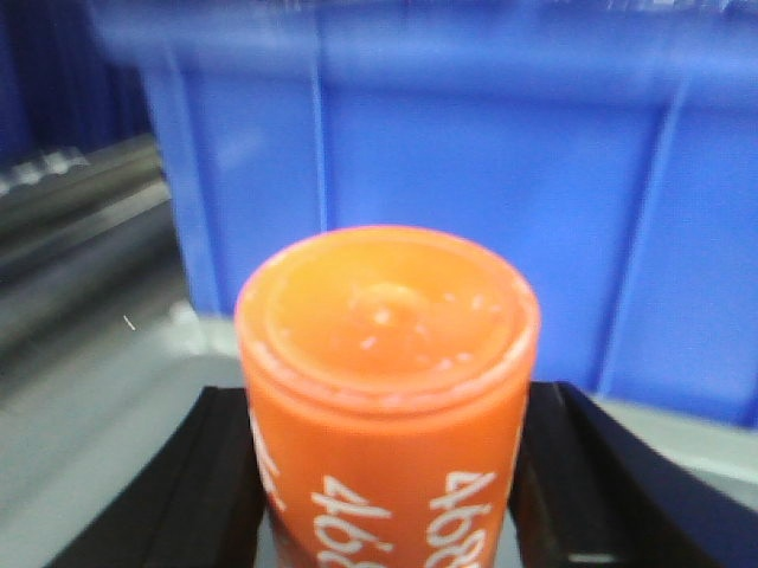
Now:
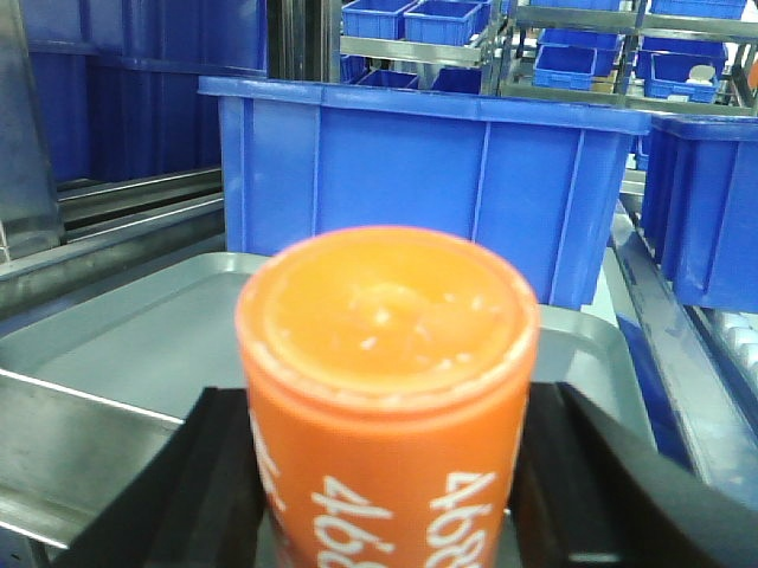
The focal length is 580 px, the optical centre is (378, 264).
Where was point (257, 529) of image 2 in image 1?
on the gripper
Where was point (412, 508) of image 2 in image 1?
moved
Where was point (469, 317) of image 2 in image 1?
moved
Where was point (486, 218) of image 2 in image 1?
[656, 264]
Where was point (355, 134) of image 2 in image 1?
[397, 109]
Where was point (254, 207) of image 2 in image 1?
[224, 237]
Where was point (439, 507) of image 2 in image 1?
moved
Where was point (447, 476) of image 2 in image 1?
moved
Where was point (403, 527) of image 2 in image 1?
moved
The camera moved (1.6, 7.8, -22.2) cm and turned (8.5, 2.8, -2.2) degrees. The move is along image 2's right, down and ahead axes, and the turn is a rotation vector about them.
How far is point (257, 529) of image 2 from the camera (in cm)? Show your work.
Match in image 1: it moves with the camera, so can't triangulate
Depth by eye ≈ 9.6 cm
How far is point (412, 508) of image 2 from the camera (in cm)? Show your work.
Match in image 1: it moved, so can't triangulate
Depth by eye ≈ 7.9 cm
